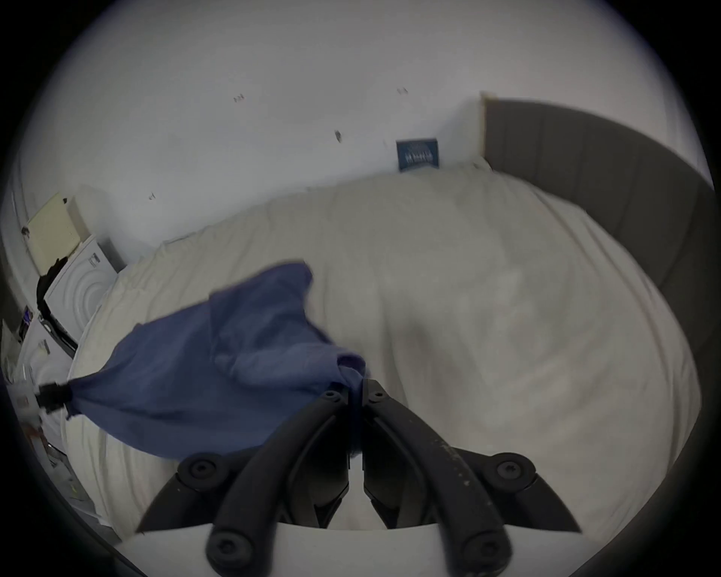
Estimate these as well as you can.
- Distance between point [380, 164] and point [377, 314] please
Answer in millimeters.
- 756 mm.
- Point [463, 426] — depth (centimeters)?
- 15.3 cm.
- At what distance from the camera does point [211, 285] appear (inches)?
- 14.8 in.
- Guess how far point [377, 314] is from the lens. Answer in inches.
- 10.2 in.
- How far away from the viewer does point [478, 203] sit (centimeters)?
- 41.8 cm.
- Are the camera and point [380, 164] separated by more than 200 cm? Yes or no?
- No.
